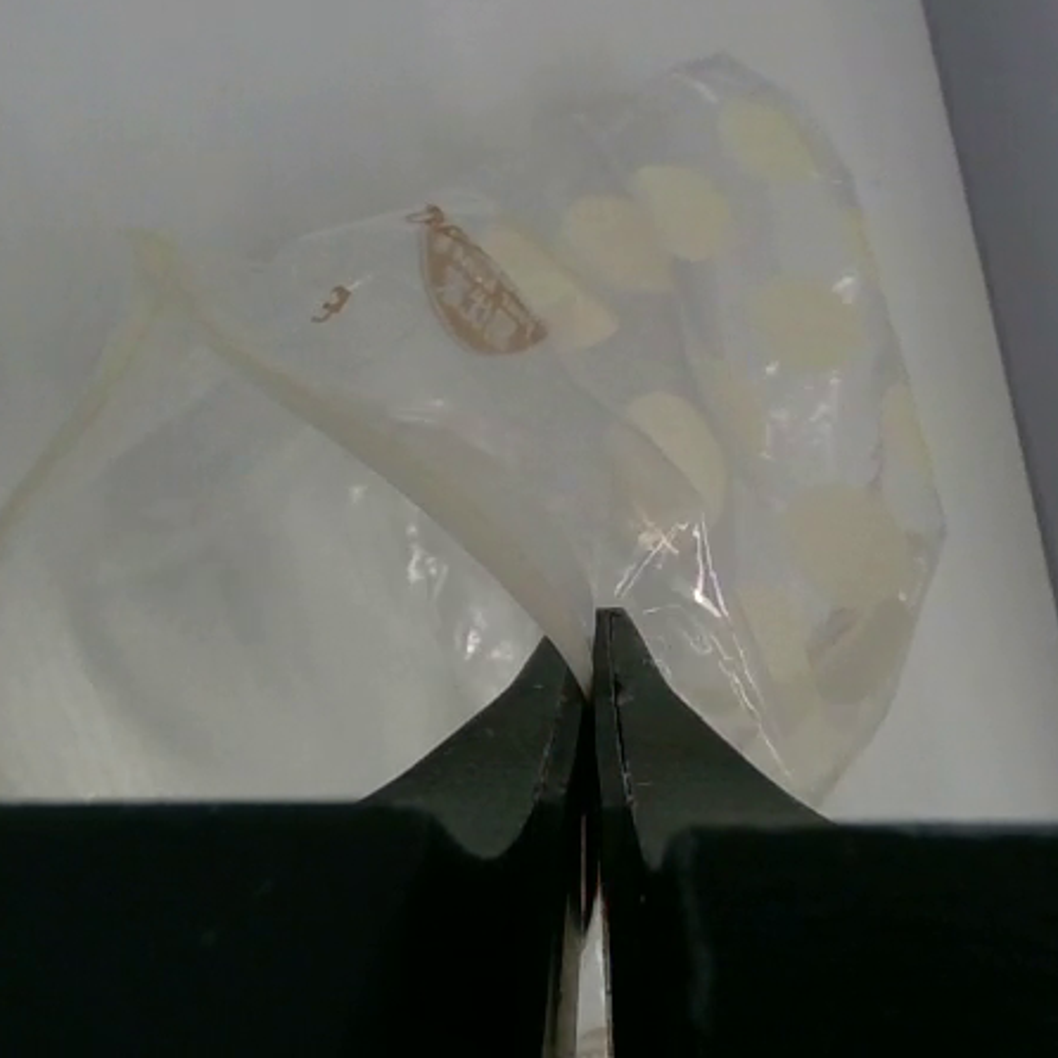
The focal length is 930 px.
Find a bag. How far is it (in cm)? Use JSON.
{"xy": [364, 459], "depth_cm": 28.0}
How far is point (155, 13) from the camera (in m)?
0.262
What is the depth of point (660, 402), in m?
0.304
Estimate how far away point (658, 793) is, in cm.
7.9
